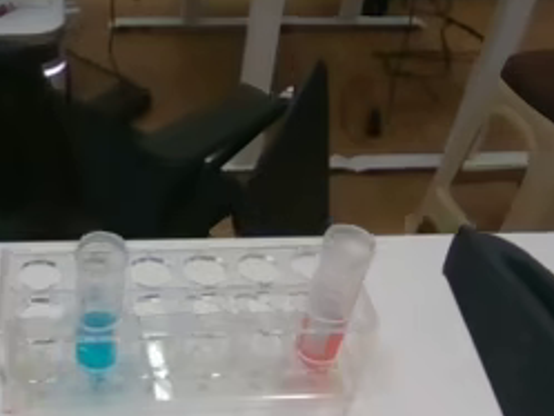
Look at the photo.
Is it more than 500 centimetres from the camera to the point at x=535, y=36?
Nope.
Quick sanity check: the point at x=481, y=181 more than 400 centimetres out from the camera?
Nope.
camera to the point at x=419, y=174 longer than camera to the point at x=194, y=399?
Yep.
From the point at x=319, y=397, how far is the point at x=481, y=181?
167.9 centimetres.
What's farther from the viewpoint: the point at x=183, y=263 or the point at x=321, y=365?
The point at x=183, y=263.
What is the Euclidean distance between the point at x=183, y=263 and the point at x=535, y=36?
266.5 centimetres.
